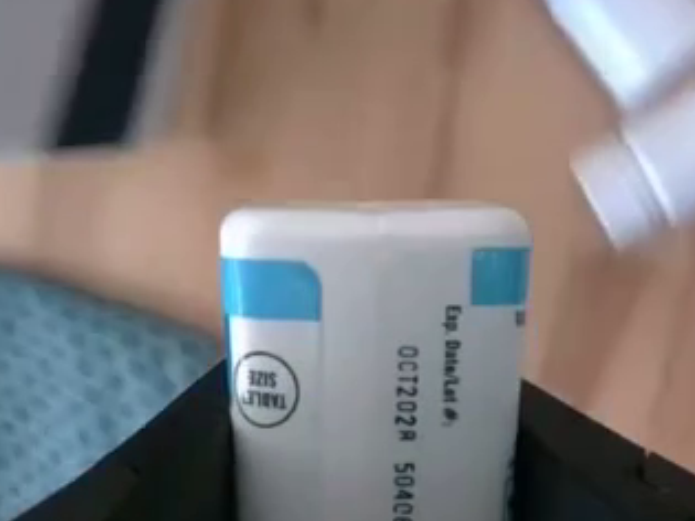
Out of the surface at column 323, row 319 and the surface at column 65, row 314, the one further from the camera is the surface at column 65, row 314.
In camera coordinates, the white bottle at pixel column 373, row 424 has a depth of 0.079 m.
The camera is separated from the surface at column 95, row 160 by 0.371 m.
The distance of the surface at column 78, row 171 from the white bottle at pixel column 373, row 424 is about 0.338 m.
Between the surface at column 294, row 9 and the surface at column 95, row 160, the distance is 0.132 m.
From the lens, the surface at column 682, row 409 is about 0.289 m away.
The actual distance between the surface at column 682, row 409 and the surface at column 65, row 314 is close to 0.285 m.
